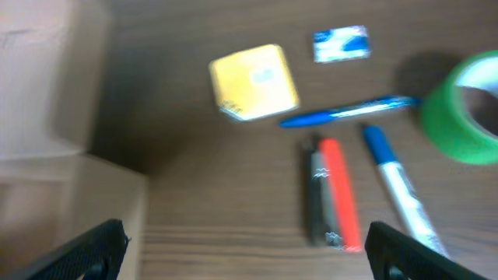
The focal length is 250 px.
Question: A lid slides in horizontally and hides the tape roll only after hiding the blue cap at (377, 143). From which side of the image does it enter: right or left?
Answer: left

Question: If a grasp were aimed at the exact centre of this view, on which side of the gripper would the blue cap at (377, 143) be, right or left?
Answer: right

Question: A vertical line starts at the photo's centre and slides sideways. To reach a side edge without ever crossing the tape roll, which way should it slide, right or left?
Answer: left

